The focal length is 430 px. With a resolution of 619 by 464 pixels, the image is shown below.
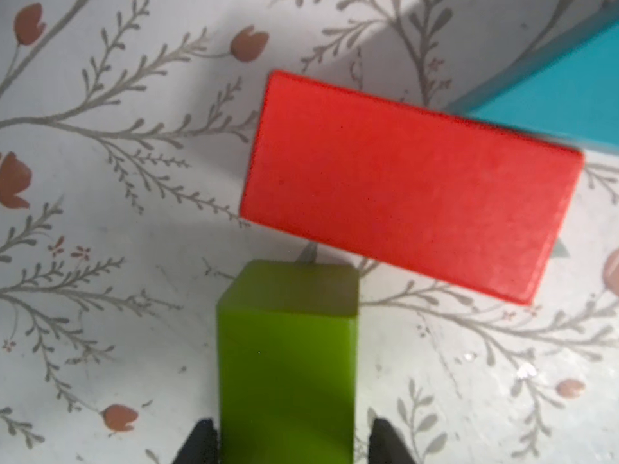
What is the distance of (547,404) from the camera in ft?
0.385

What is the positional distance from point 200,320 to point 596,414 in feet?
0.346

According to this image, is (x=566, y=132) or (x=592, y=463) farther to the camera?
(x=592, y=463)

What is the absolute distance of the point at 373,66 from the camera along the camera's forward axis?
0.103 metres

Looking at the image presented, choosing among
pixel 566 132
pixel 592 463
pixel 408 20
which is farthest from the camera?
pixel 592 463

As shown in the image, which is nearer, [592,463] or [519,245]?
[519,245]

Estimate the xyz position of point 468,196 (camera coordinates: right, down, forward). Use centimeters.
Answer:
(2.9, -0.6, 7.9)

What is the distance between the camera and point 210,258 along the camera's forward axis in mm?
119

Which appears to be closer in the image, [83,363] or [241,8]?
[241,8]

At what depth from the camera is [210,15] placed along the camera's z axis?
0.104 m

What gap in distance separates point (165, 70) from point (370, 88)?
0.053 meters

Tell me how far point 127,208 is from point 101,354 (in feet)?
0.145

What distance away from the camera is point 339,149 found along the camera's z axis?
80mm

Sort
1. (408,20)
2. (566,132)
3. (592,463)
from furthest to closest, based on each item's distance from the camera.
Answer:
(592,463) > (408,20) > (566,132)

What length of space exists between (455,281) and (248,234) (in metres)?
0.056

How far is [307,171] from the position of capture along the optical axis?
3.23 inches

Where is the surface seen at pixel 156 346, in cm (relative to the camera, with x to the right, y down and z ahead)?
(-4.5, 3.1, 12.8)

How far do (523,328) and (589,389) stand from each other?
0.022m

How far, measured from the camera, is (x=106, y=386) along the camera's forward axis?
133 mm

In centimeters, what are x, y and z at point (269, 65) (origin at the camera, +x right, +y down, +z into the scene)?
(-1.0, -4.0, 10.5)

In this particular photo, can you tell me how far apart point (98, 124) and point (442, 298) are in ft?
0.333

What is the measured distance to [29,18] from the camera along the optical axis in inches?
4.32

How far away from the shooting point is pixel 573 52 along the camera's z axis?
0.072 metres
